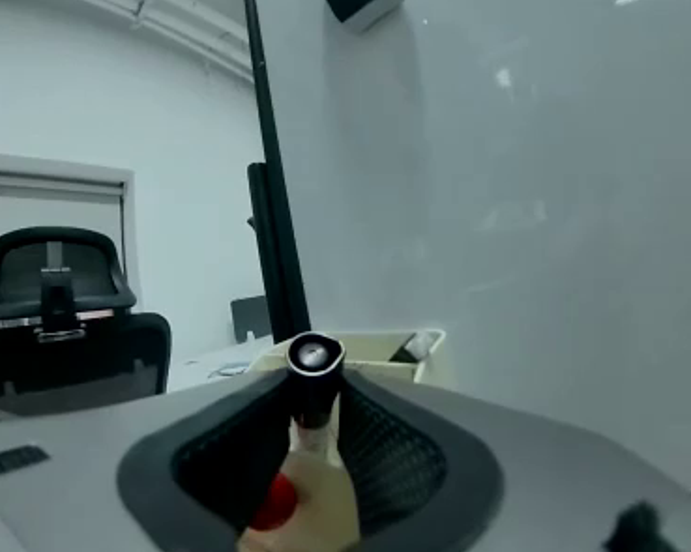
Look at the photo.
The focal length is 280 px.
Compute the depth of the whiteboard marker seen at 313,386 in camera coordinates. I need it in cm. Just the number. 10.1
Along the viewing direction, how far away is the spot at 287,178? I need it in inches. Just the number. 9.5
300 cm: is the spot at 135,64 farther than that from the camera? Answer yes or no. No.
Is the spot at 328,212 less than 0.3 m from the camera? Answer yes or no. Yes.
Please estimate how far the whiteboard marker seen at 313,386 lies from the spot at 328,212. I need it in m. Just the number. 0.149
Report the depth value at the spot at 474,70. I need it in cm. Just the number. 14.2
